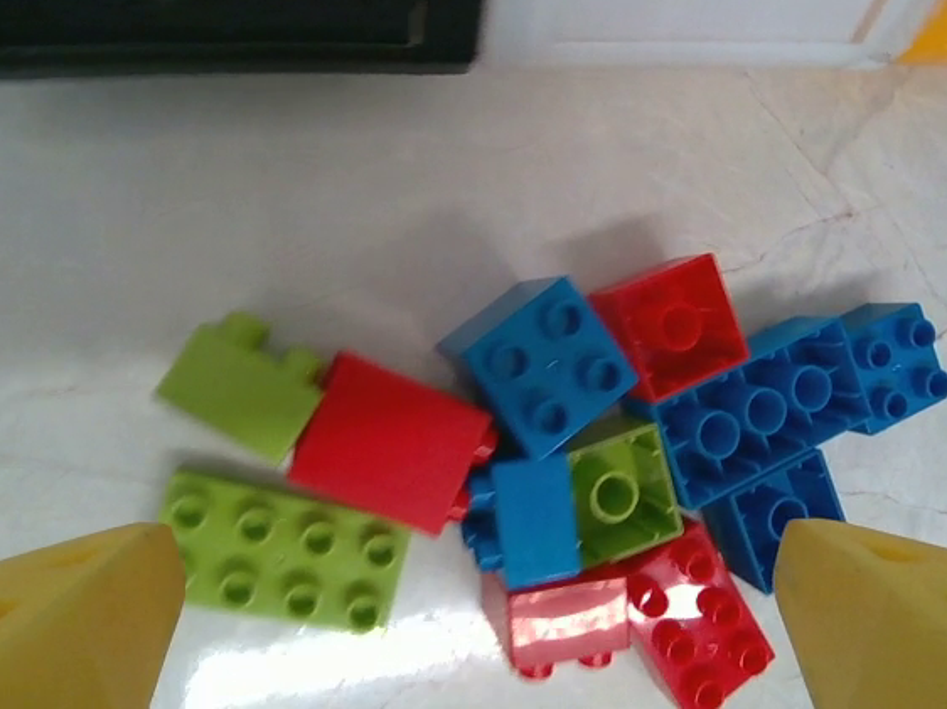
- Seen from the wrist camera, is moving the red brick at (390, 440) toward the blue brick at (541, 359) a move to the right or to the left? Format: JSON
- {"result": "right"}
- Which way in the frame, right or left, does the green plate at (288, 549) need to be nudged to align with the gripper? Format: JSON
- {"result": "right"}
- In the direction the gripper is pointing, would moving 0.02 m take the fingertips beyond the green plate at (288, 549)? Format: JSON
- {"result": false}
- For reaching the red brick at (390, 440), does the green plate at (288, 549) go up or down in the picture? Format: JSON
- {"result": "up"}
